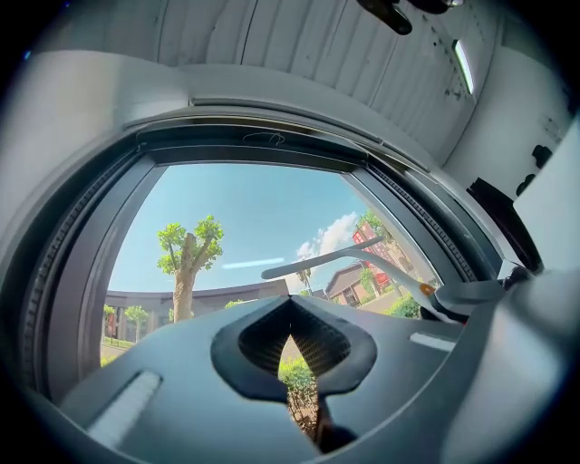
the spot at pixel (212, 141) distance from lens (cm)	29
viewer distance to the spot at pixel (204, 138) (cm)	28
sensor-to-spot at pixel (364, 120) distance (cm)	108
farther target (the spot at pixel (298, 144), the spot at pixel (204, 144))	spot at pixel (298, 144)
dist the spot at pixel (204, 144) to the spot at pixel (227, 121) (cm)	9
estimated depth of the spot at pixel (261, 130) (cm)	32
